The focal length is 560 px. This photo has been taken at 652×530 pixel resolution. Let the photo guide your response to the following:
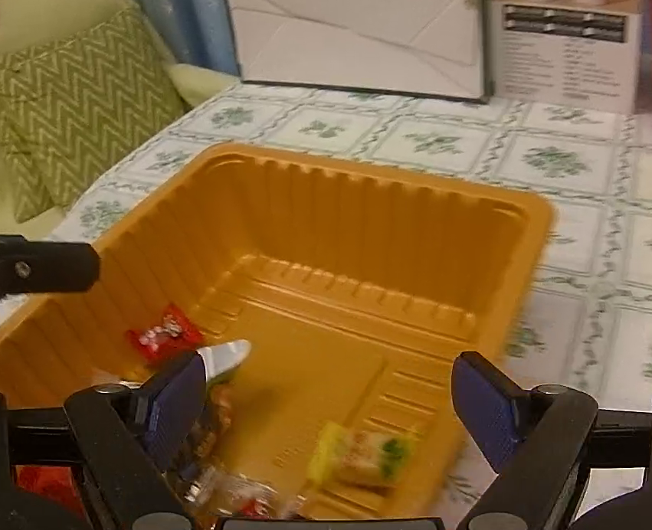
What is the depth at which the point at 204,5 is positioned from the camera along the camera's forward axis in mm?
1233

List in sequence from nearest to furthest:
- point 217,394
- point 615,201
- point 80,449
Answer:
point 80,449 → point 217,394 → point 615,201

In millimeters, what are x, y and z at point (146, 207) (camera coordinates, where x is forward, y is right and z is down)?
(315, -102, -32)

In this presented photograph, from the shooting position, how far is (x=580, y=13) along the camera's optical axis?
0.418 metres

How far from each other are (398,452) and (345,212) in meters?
0.140

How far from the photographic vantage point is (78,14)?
3.787 ft

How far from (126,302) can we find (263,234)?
10.1 cm

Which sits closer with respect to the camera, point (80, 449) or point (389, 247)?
point (80, 449)

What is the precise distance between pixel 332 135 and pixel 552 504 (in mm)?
442

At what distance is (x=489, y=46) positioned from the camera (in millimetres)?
469

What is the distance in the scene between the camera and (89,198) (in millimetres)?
458

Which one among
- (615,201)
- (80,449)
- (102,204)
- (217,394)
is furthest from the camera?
(102,204)

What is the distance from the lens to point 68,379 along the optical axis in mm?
273

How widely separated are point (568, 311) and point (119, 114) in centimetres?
106.7

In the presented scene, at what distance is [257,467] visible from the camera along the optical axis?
0.825ft

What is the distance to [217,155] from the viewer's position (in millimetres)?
351

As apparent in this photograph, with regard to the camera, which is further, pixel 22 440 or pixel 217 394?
pixel 217 394

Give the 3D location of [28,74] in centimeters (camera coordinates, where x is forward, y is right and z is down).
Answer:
(103.9, -62.6, -38.9)

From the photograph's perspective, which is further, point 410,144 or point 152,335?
point 410,144

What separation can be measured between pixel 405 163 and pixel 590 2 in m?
0.215

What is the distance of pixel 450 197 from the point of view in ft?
0.938

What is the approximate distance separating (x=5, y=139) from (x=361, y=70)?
931 mm

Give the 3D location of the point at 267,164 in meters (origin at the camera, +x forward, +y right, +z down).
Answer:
(0.339, -0.035, -0.060)
